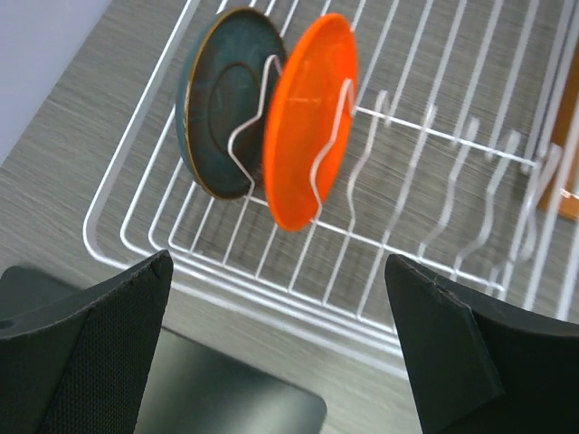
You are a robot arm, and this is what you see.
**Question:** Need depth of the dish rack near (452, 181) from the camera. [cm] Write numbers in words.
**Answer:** thirty-two centimetres

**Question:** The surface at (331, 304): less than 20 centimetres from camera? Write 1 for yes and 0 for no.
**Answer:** 0

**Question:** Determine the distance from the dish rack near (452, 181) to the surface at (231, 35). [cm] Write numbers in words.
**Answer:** twenty-two centimetres

